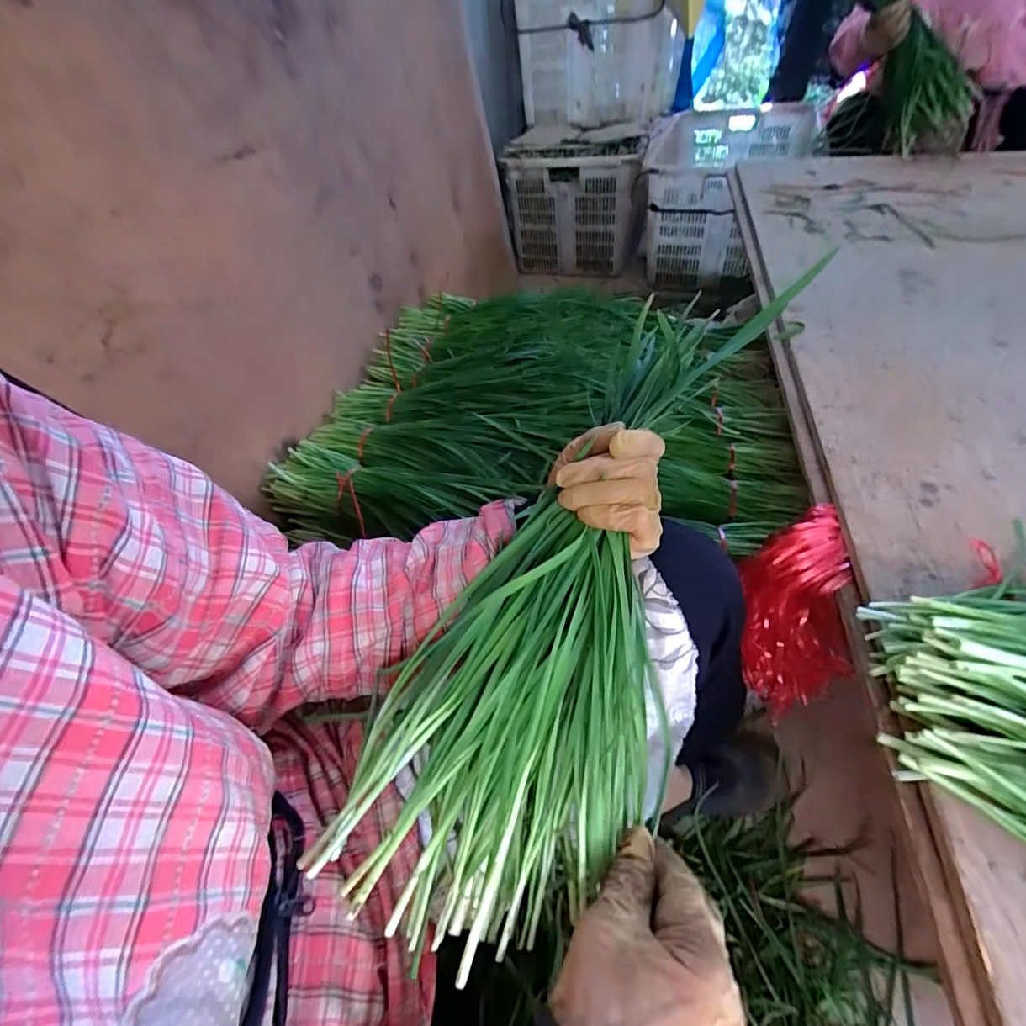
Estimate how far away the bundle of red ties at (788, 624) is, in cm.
47.8
